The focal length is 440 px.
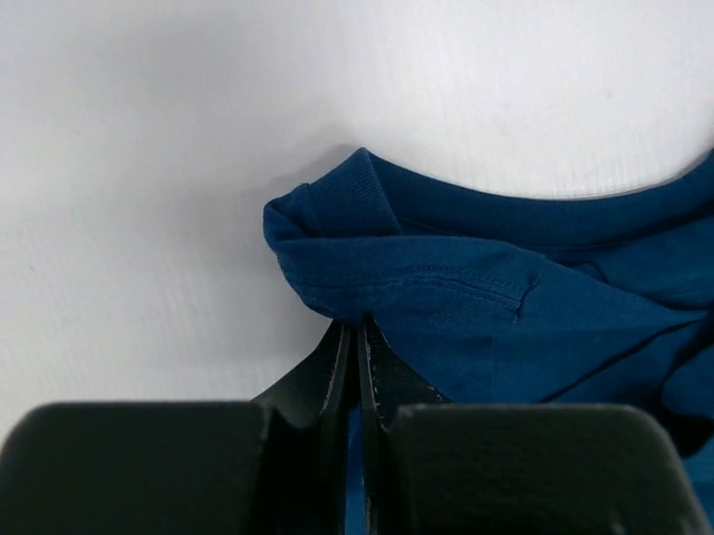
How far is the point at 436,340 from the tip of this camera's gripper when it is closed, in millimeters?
35

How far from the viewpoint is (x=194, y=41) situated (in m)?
0.155

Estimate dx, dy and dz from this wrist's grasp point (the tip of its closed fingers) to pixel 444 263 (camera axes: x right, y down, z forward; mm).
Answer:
(31, -21, 3)

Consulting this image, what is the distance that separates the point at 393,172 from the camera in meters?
0.156

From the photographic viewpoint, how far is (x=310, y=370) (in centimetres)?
9.4

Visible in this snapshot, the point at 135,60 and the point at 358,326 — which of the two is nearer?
the point at 358,326

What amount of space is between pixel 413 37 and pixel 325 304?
10.3cm

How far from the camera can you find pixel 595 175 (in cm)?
17.3

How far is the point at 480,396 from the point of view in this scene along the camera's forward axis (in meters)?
0.175

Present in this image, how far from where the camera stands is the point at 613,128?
0.170m

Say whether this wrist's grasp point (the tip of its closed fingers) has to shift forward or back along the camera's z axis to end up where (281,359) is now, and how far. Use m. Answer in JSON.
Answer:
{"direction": "forward", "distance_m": 0.029}

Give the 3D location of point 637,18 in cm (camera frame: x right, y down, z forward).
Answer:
(10.5, -9.7, 16.3)

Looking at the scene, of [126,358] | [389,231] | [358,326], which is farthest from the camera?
[126,358]

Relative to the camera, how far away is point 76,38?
152mm

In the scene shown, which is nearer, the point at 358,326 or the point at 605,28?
the point at 358,326

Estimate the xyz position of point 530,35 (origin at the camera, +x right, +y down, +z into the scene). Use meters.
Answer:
(0.064, -0.089, 0.161)

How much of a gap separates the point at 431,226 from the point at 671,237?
0.320 feet

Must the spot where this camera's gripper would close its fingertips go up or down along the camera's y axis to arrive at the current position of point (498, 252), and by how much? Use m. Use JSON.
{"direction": "up", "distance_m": 0.025}

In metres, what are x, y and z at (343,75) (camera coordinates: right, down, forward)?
(-0.006, -0.073, 0.160)

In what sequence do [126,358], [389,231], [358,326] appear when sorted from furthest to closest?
[126,358] > [389,231] > [358,326]

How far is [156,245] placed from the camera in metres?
0.167

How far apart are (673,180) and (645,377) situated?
82 mm

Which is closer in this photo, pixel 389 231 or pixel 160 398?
pixel 389 231

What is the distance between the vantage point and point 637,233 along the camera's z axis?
6.82 inches

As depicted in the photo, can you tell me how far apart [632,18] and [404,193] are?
11.0 centimetres

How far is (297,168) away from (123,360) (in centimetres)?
10.4

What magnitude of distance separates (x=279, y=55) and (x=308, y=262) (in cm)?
7.8
